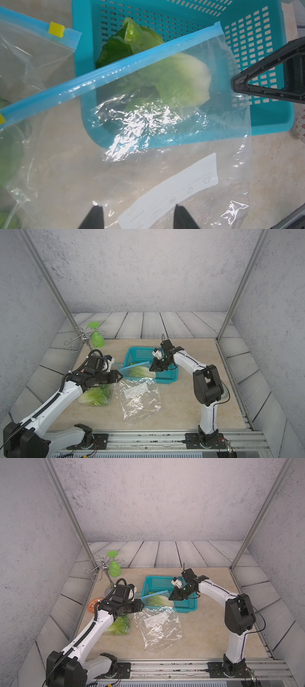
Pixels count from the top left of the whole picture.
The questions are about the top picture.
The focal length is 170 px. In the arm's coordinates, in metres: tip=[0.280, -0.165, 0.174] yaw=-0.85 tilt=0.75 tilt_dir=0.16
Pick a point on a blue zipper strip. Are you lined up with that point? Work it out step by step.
Blue zipper strip: at (95, 78)
Where the gripper would land if lowered straight down: (82, 169)
Error right in the picture ≈ -0.015 m, ignoring height (the point only appears right of the landing spot because of the viewpoint)
Error up in the picture ≈ 0.082 m
Picture right, in the arm's axes = (cos(yaw), sin(yaw)) = (cos(-0.85), sin(-0.85)) = (0.660, -0.751)
Picture up, in the arm's axes = (-sin(yaw), cos(yaw)) = (0.751, 0.660)
Move = error right × picture right + error up × picture up = -0.015 × (0.660, -0.751) + 0.082 × (0.751, 0.660) = (0.052, 0.065) m
Goal = tip + move = (0.280, -0.165) + (0.052, 0.065) = (0.332, -0.100) m
Length of the move = √(0.052² + 0.065²) = 0.083 m
Lined up (within 0.02 m)? 0.083 ≥ 0.02, so no
